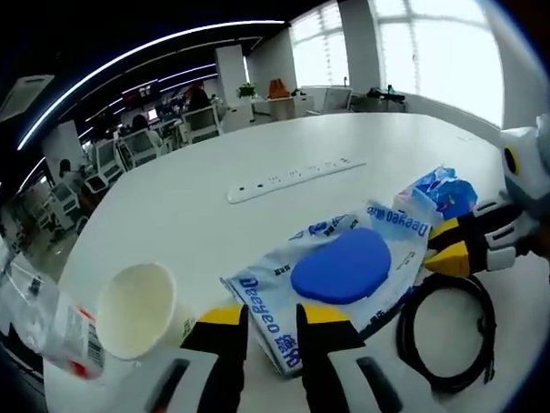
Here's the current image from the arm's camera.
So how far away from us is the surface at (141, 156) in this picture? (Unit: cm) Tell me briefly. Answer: About 198.0 cm.
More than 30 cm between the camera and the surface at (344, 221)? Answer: Nope.
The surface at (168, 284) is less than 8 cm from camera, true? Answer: Nope.
